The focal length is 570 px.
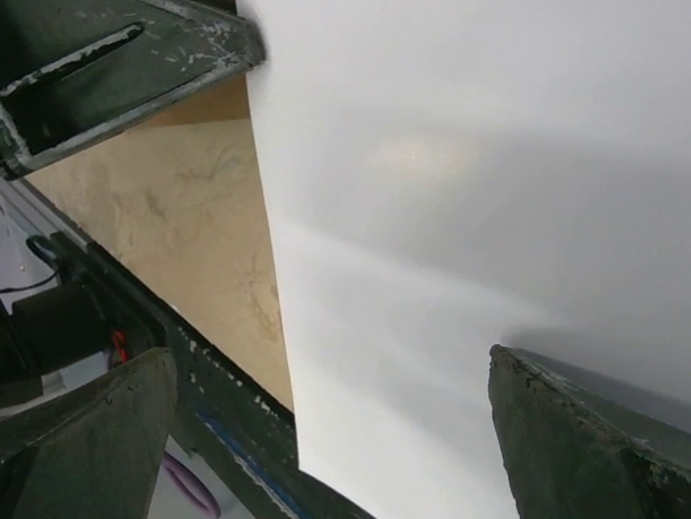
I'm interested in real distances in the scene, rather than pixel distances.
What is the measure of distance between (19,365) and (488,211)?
1.226 feet

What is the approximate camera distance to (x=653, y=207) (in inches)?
4.69

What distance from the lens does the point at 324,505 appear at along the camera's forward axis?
302 mm

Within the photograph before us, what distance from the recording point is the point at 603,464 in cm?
8.5

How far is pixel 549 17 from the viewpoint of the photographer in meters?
0.120

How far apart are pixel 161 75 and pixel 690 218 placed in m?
0.145

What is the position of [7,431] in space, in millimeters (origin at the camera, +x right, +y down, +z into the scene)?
(-53, 27, 87)

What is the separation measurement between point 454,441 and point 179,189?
19.0 centimetres

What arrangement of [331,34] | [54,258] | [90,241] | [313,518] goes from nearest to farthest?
[331,34] → [313,518] → [90,241] → [54,258]

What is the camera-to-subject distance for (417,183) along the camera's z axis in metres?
0.157

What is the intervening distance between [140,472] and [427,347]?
9.0 cm

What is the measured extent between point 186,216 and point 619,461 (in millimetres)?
256

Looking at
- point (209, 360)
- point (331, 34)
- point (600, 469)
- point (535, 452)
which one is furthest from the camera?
point (209, 360)

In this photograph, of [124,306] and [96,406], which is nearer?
[96,406]

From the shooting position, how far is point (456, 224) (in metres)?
0.153

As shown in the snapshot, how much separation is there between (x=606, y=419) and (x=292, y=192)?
0.128m

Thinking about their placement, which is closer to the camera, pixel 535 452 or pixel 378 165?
pixel 535 452

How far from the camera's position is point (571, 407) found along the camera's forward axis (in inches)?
3.86

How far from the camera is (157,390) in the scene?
0.433 feet

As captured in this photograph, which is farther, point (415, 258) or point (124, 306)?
point (124, 306)

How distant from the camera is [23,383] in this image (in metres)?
0.393

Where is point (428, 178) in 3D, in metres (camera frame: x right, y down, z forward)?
(0.022, -0.022, 0.154)

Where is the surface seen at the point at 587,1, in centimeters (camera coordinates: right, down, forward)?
(4.9, -5.2, 11.5)
